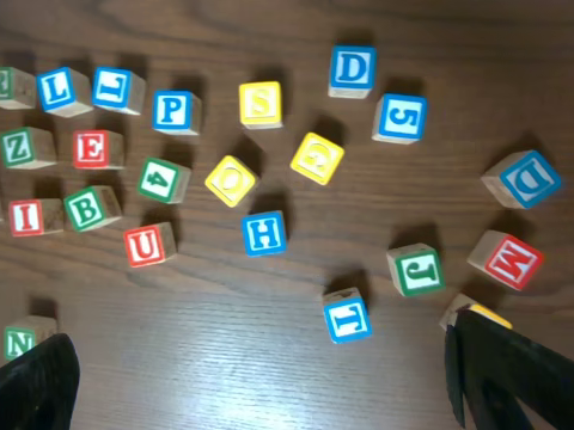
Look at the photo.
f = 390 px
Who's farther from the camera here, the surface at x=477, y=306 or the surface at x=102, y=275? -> The more distant is the surface at x=102, y=275.
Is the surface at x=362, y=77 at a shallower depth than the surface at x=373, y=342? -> yes
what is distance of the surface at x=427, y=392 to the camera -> Estimated at 0.33 meters.
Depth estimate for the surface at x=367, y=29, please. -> Depth: 0.31 meters.
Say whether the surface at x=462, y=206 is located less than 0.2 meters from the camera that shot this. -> no
